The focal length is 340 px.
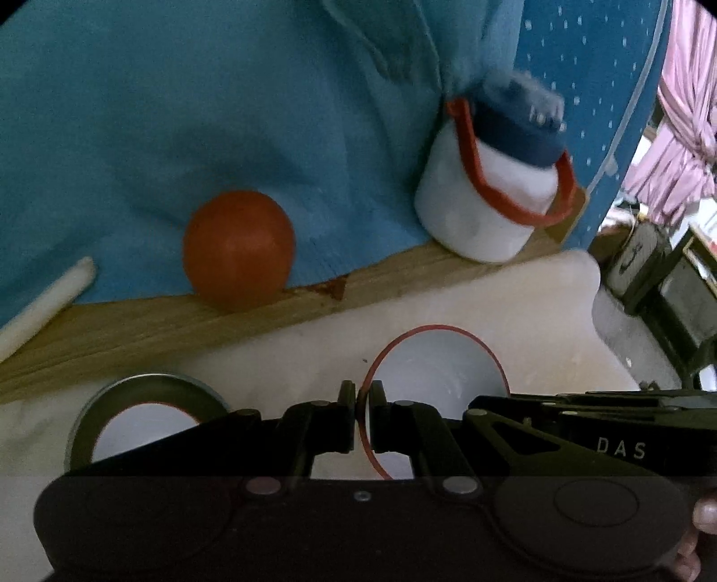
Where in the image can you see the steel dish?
(143, 403)

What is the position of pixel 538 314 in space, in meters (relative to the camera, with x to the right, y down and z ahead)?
(0.193, 0.006, 0.332)

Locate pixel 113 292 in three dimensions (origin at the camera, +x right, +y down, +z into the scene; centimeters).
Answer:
(-18.6, -1.3, 20.4)

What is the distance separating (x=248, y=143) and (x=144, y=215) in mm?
88

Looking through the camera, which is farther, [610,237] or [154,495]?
[610,237]

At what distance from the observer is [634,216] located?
4.736ft

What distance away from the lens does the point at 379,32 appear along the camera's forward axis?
0.535 feet

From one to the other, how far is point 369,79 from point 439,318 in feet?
0.69

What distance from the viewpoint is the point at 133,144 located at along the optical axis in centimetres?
15.2

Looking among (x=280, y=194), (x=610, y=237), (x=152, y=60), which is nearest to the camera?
(x=152, y=60)

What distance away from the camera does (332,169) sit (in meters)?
0.25

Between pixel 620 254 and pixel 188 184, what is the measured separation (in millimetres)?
2126

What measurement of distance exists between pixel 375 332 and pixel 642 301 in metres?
2.06

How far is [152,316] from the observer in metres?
0.22

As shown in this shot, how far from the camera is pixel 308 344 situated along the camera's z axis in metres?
0.27

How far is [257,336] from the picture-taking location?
0.26m

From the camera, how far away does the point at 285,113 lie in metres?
0.19

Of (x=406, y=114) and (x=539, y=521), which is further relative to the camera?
(x=406, y=114)
